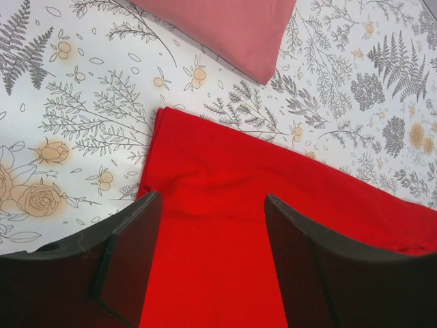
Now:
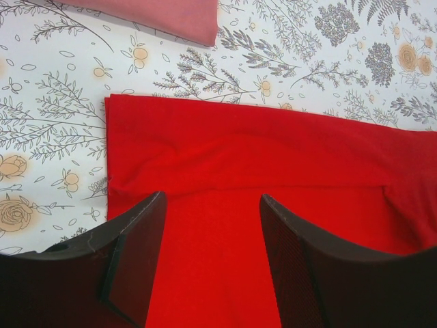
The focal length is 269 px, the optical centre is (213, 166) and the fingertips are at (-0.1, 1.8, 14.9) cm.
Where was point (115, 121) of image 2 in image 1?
[163, 132]
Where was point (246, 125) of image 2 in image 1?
[274, 164]
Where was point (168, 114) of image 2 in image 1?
[210, 137]
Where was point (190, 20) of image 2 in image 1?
[253, 57]
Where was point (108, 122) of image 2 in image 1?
[157, 132]
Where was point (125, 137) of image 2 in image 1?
[168, 150]
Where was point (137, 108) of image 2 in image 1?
[186, 125]
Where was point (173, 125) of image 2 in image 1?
[212, 148]
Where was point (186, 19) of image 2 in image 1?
[251, 56]
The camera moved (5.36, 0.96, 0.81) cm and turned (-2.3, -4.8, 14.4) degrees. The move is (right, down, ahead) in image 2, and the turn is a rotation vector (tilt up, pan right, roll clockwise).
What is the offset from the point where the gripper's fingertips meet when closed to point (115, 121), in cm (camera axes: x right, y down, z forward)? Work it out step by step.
In image 1: (163, 132)
Lens distortion: small
With the camera's turn undone = (163, 132) rotated by (2.3, 4.8, -14.4) degrees = (177, 132)
Disparity in x = 177 - 115 = 62 px
Pixels from centre = 177 - 213 = -36 px
Depth = (focal length * move right - pixels from centre * move ahead) / disparity = (269 * 5.36 - (-36) * 0.81) / 62 = (1441.84 - (-29.16)) / 62 = 1471 / 62 = 23.7 cm
Right of the camera = (x - centre x) * depth / focal length = (115 - 213) * 23.7 / 269 = -8.6 cm
Down from the camera = (y - centre y) * depth / focal length = (121 - 166) * 23.7 / 269 = -4.0 cm
Offset = (right, down, depth) - fingertips = (-8.6, -4.0, 23.7) - (-0.1, 1.8, 14.9) = (-8.5, -5.8, 8.8) cm
Would closing now pinch that exact spot? no
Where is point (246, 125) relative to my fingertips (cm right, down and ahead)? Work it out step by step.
In image 1: (274, 164)
Lens distortion: small
With the camera's turn undone = (274, 164) rotated by (2.3, 4.8, -14.4) degrees = (294, 135)
Disparity in x = 294 - 246 = 48 px
Pixels from centre = 294 - 213 = 81 px
Depth = (focal length * move right - pixels from centre * move ahead) / disparity = (269 * 5.36 - 81 * 0.81) / 48 = (1441.84 - 65.61) / 48 = 1376.23 / 48 = 28.7 cm
Right of the camera = (x - centre x) * depth / focal length = (246 - 213) * 28.7 / 269 = 3.5 cm
Down from the camera = (y - centre y) * depth / focal length = (125 - 166) * 28.7 / 269 = -4.4 cm
Offset = (right, down, depth) - fingertips = (3.5, -4.4, 28.7) - (-0.1, 1.8, 14.9) = (3.6, -6.2, 13.8) cm
Would closing now pinch that exact spot? no
